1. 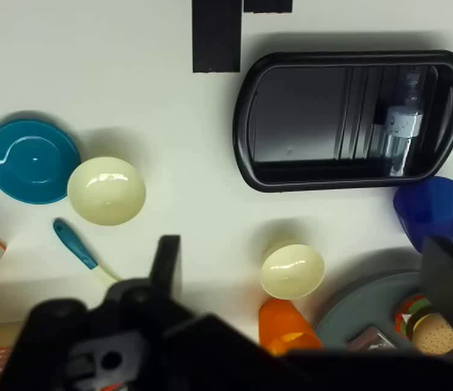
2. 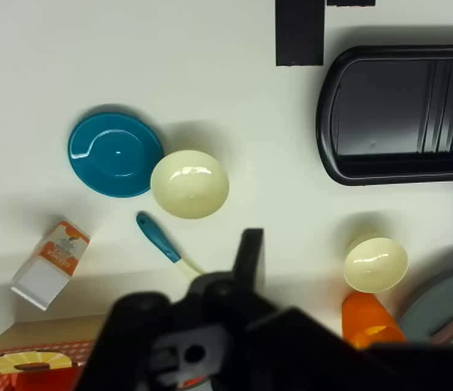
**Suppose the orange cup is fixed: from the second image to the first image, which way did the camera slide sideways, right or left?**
right

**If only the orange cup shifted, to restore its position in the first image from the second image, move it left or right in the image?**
left

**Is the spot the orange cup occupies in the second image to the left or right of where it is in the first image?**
right

